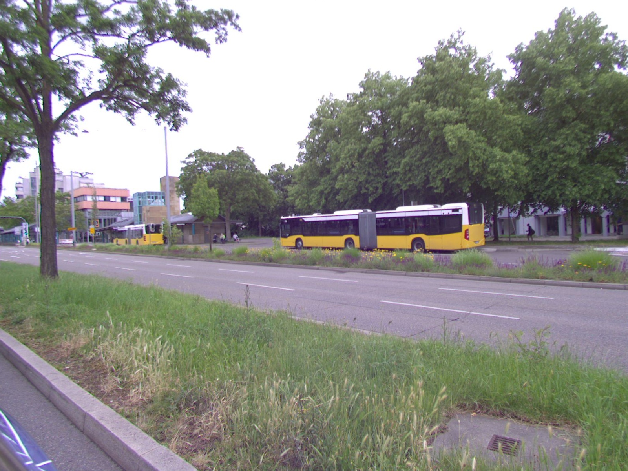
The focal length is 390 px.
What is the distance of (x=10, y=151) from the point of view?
639 inches

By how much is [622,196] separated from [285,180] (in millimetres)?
57170

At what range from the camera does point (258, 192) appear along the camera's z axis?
56.4 m

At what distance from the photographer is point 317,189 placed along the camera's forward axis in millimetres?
36892

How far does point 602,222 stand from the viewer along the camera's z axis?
4773 centimetres

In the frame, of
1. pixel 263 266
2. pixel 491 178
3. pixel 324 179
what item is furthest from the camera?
pixel 324 179

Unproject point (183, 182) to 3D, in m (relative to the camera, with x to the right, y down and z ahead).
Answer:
(-17.23, -6.77, 52.13)

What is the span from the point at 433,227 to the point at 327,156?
1612cm

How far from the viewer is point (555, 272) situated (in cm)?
1315

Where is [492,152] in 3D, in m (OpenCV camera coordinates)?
(11.67, -5.28, 25.37)

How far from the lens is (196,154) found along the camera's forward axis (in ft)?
178

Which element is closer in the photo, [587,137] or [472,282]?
[472,282]

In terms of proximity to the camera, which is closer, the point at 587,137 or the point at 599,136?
the point at 587,137

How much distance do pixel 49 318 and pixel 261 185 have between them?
46.0 meters

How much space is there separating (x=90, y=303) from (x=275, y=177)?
226 feet

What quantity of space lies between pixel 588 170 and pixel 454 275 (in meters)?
18.1

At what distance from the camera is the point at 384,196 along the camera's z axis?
33.7 metres

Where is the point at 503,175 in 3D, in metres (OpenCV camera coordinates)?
(11.35, -3.49, 23.22)

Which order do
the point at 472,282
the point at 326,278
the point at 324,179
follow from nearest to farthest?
the point at 472,282, the point at 326,278, the point at 324,179

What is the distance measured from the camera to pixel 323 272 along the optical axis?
59.8ft

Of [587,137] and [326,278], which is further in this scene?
[587,137]

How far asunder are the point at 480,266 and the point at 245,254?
15.1 m

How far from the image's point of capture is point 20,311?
726 cm
